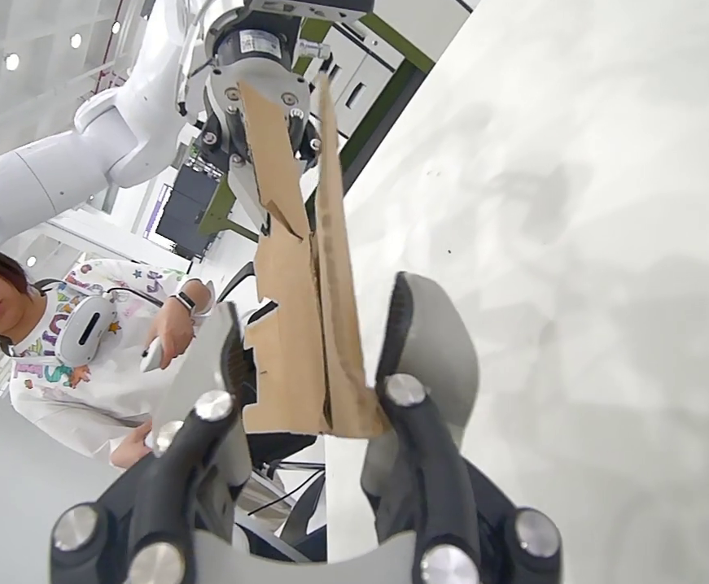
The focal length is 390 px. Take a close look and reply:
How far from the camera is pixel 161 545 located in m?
0.06

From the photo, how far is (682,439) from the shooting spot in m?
0.17

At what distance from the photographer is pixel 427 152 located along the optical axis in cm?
47.2

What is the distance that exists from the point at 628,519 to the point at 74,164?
1.925 feet

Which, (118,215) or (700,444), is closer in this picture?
(700,444)

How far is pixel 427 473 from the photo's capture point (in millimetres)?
69

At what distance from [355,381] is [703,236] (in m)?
0.20

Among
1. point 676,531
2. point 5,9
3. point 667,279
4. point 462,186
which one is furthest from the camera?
point 5,9

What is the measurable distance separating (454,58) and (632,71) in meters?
0.29

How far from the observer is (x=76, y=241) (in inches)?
182.29

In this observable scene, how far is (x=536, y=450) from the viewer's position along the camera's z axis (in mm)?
222

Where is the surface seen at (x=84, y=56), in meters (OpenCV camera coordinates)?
(-3.675, -3.234, 4.926)

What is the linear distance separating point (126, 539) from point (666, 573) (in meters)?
0.20

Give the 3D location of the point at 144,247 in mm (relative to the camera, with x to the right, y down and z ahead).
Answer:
(-2640, -576, 4711)

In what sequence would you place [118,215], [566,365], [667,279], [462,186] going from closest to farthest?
1. [667,279]
2. [566,365]
3. [462,186]
4. [118,215]

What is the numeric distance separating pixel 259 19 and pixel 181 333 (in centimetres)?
69.0

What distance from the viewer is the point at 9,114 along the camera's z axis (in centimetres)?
411.5

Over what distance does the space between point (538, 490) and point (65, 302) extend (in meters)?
0.90

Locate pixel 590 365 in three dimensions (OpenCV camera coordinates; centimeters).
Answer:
(12.9, 4.0, 21.5)

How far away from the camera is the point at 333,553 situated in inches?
13.29

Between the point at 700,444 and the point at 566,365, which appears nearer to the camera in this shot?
the point at 700,444

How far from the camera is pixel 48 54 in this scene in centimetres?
437.7

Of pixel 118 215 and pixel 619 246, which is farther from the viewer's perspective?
pixel 118 215
